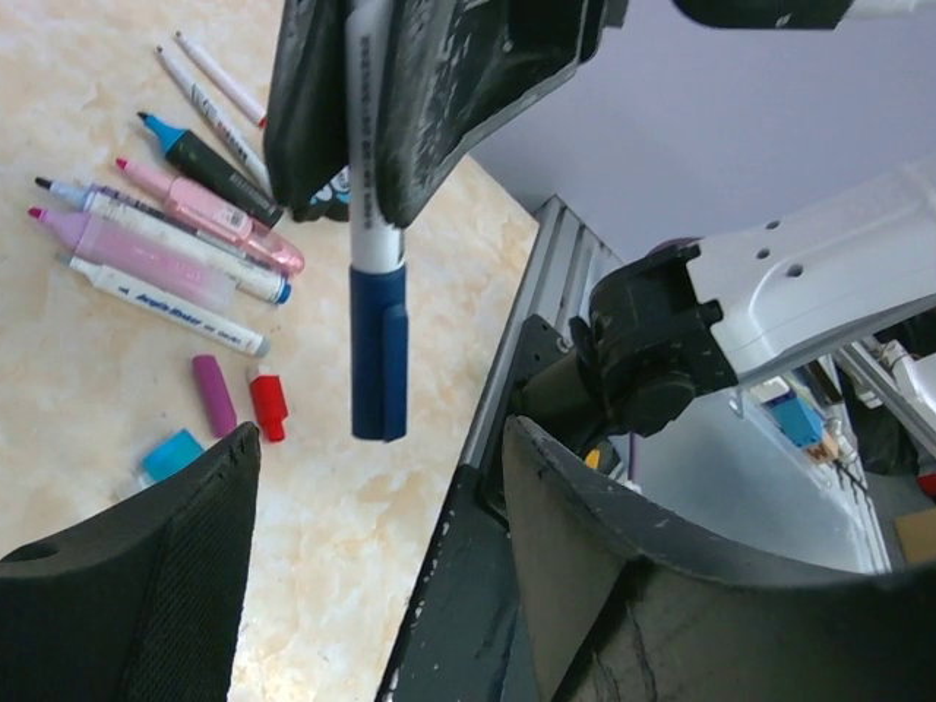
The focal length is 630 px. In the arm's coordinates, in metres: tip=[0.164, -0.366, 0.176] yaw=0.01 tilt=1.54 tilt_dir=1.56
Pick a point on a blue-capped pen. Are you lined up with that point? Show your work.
Blue-capped pen: pixel (378, 240)
Going straight down, the gripper lands at: (158, 604)
Offset right in the image ~ -0.033 m (as if seen from straight overhead; perspective puts the point's pixel right of the landing spot)
Offset up in the image ~ 0.003 m
Image right, in the arm's axes = (cos(yaw), sin(yaw)) = (cos(0.01), sin(0.01)) = (1.000, 0.010)
Image up, in the arm's axes = (-sin(yaw), cos(yaw)) = (-0.010, 1.000)
Move = offset right * image right + offset up * image up = -0.033 * (1.000, 0.010) + 0.003 * (-0.010, 1.000) = (-0.033, 0.003) m
Target = tip + move = (0.164, -0.366) + (-0.033, 0.003) = (0.131, -0.363) m
Distance to move = sqrt((-0.033)**2 + 0.003**2) = 0.033 m
Lined up (within 0.02 m)? 0.033 >= 0.02, so no
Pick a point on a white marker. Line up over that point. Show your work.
White marker: pixel (123, 285)
Going straight down, the gripper lands at: (158, 604)
Offset right in the image ~ -0.054 m
Offset up in the image ~ 0.137 m
Image right, in the arm's axes = (cos(yaw), sin(yaw)) = (cos(0.01), sin(0.01)) = (1.000, 0.010)
Image up, in the arm's axes = (-sin(yaw), cos(yaw)) = (-0.010, 1.000)
Move = offset right * image right + offset up * image up = -0.054 * (1.000, 0.010) + 0.137 * (-0.010, 1.000) = (-0.055, 0.136) m
Target = tip + move = (0.164, -0.366) + (-0.055, 0.136) = (0.109, -0.230) m
Distance to move = sqrt((-0.055)**2 + 0.136**2) = 0.147 m
Lined up already (within 0.02 m)? 0.147 >= 0.02, so no
